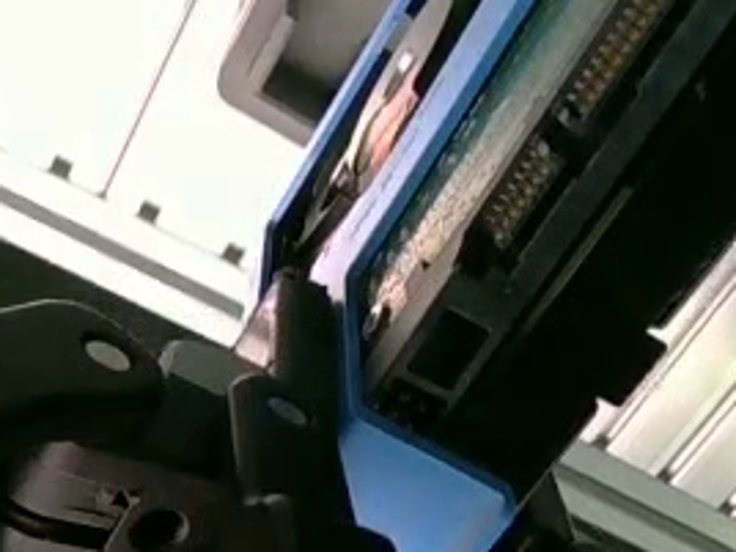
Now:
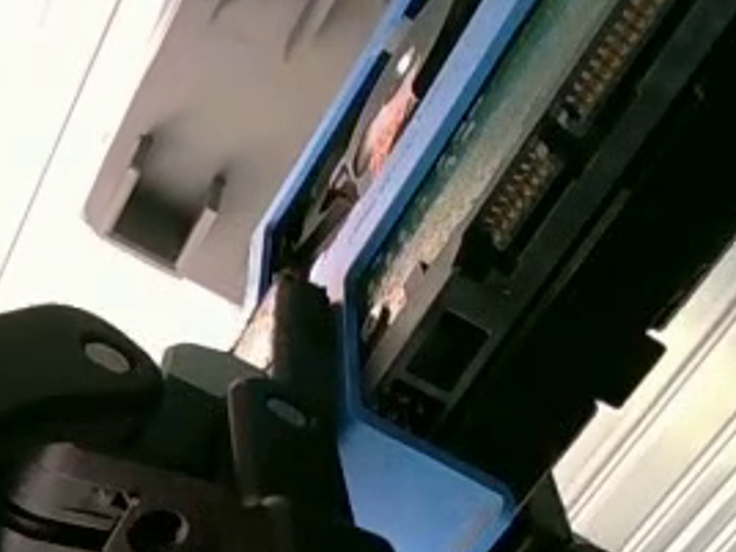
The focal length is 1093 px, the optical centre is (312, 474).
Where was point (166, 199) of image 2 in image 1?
[309, 67]
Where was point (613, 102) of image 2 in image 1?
moved
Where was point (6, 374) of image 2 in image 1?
on the gripper
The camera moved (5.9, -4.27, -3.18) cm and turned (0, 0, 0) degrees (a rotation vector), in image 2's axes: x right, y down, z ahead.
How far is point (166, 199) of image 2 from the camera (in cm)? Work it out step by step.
Match in image 1: (309, 67)
Lens distortion: small
With the camera's turn undone = (309, 67) rotated by (0, 0, 0) degrees = (309, 67)
Disparity in x = 309 − 166 = 143 px
Pixels from centre = 309 − 312 = -3 px
Depth = (focal length × move right − pixels from centre × move ahead) ÷ disparity = (1093 × 5.9 − (-3) × (-3.18)) ÷ 143 = (6448.7 − 9.54) ÷ 143 = 6439.16 ÷ 143 = 45.0 cm
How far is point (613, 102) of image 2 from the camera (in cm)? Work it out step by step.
Match in image 1: it moved, so can't triangulate
Depth ≈ 12.1 cm
